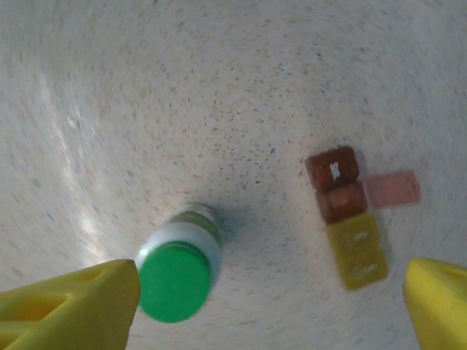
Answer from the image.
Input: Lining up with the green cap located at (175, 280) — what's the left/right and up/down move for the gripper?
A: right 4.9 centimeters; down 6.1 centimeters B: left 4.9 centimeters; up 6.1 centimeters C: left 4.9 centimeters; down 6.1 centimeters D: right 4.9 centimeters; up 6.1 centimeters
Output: C
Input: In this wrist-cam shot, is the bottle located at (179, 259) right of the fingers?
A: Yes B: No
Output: B
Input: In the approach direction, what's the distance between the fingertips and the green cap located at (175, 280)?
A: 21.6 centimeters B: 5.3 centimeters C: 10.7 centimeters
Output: B
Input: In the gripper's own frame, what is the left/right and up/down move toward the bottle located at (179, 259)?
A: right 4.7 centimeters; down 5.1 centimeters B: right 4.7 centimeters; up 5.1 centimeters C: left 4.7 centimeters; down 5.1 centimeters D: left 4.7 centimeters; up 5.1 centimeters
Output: C
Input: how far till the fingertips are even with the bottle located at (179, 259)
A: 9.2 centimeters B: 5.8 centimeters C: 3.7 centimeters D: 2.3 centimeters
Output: B
